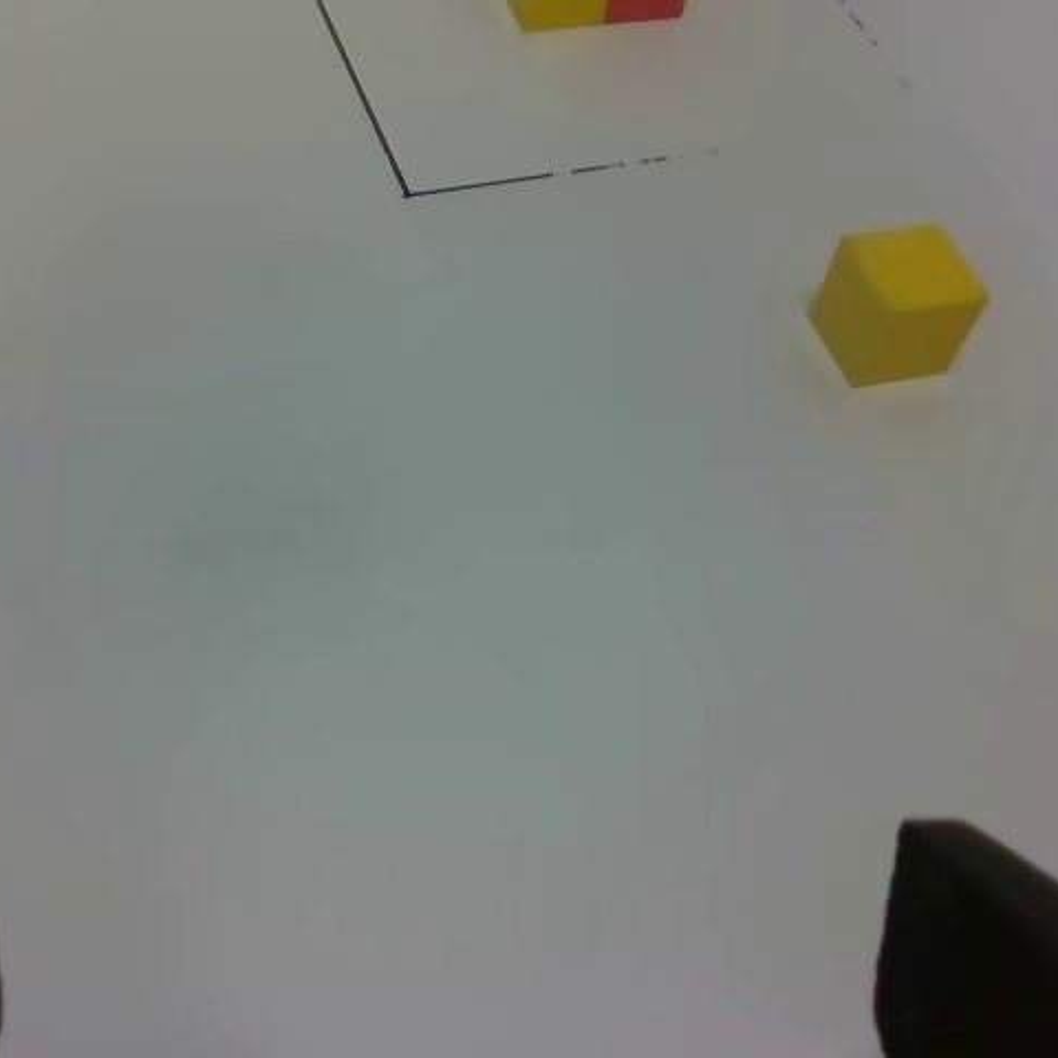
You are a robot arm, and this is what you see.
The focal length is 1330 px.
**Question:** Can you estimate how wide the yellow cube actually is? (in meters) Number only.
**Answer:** 0.056

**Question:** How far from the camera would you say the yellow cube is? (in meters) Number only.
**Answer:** 0.416

